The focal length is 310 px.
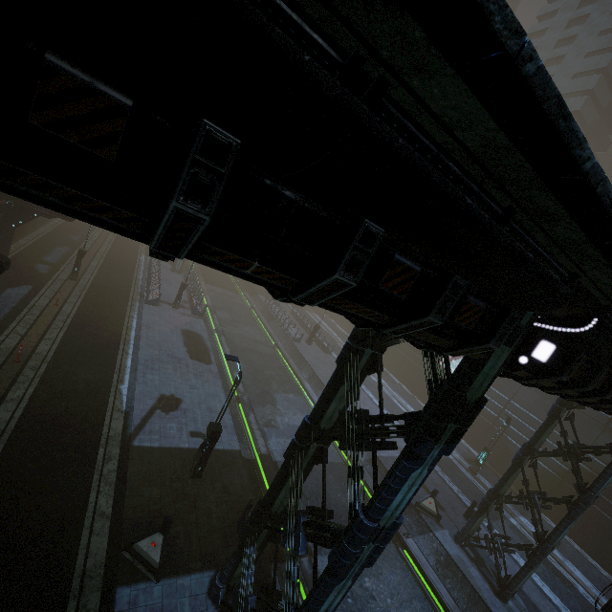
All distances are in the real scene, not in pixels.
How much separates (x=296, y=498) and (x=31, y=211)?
25.0 m

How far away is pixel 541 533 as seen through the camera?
13852 millimetres

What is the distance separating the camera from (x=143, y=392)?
15844 millimetres

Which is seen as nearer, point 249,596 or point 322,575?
point 322,575

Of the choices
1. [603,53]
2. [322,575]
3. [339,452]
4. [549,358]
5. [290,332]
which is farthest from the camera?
[603,53]

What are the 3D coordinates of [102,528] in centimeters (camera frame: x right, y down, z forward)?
(-637, 697, 959)

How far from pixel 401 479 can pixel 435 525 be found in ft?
50.9

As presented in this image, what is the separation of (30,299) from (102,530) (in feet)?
51.1

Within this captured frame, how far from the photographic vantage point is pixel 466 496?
21.0 m

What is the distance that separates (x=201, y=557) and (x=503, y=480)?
14.5 meters

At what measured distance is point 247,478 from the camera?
1390 centimetres

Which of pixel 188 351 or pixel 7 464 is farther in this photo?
pixel 188 351

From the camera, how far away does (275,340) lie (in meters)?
32.3

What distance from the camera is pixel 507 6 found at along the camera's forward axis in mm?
1326

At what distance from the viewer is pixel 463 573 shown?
1474 centimetres

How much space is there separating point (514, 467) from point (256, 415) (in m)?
14.6

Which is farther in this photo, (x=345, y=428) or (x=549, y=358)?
(x=345, y=428)

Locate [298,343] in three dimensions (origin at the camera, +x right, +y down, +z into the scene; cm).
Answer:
(-79, 416, 3369)

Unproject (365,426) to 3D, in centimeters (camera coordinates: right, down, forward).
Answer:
(126, 254, 648)

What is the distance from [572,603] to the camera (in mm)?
16266

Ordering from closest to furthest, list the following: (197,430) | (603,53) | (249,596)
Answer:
1. (249,596)
2. (197,430)
3. (603,53)

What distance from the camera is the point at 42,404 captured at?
12.5 metres

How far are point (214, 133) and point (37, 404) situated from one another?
1568 centimetres
